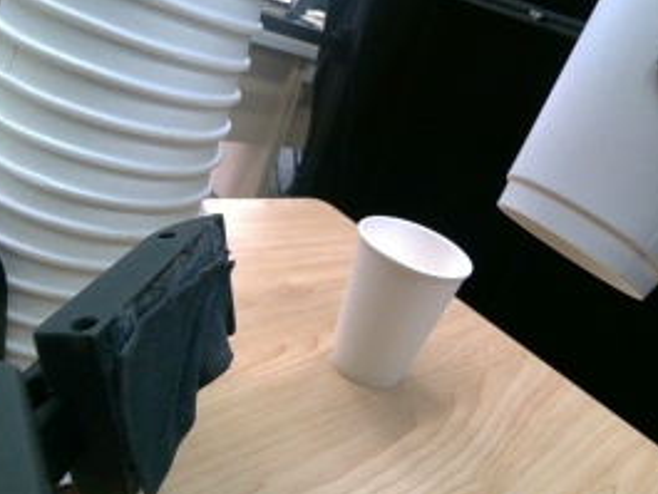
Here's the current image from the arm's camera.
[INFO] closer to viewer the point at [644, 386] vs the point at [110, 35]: The point at [110, 35]
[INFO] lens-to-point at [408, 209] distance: 1.52 metres
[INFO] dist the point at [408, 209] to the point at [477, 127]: 0.31 metres
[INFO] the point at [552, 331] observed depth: 1.21 metres
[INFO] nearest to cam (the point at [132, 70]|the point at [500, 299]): The point at [132, 70]
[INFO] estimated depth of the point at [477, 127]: 1.33 metres
